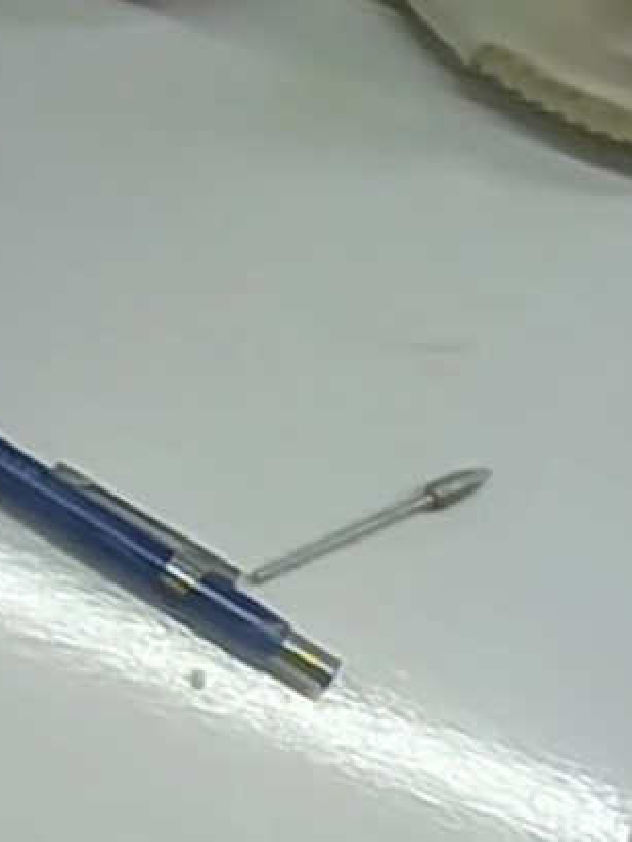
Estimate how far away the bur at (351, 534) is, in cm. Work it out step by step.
Edges: (243, 577), (491, 474)
Actual span ≈ 4.6 cm
Span in pixels = √((491 − 243)² + (577 − 474)²) = 269 px
Focal length ≈ 1570 px
Distance = focal length × actual span ÷ span in pixels = 1570 × 4.6 ÷ 269 = 26.8 cm
